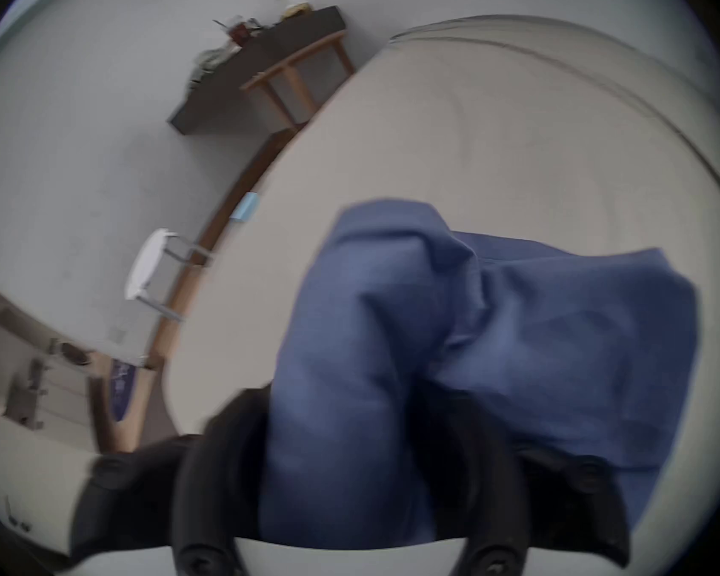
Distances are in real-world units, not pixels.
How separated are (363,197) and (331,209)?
0.113 feet

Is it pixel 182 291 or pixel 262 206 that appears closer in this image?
pixel 262 206

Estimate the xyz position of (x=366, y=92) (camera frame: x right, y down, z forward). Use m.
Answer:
(0.016, -0.364, 0.355)

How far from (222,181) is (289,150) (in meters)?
1.344

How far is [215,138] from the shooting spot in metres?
1.177

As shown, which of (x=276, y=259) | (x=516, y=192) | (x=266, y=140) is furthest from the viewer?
(x=266, y=140)

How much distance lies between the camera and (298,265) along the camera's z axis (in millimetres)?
213

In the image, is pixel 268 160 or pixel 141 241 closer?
pixel 141 241

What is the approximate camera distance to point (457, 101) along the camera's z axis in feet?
0.788

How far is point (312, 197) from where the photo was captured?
25.4 centimetres

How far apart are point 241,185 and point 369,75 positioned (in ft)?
4.403

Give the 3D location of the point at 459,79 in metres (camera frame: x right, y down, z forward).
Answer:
(0.164, -0.326, 0.268)

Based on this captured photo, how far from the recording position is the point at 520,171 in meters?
0.163

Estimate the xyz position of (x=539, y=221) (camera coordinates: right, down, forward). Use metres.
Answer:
(0.131, -0.046, 0.140)

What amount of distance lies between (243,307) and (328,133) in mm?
284

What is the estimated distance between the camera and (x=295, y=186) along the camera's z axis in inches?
11.06

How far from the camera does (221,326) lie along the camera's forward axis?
224 mm

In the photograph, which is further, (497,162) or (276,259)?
(276,259)

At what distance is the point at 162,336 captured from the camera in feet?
3.893

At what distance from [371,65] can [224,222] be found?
1.318m

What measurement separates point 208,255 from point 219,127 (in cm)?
103.1

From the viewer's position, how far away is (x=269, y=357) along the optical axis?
183 mm

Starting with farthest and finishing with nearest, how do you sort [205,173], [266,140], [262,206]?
[266,140], [205,173], [262,206]
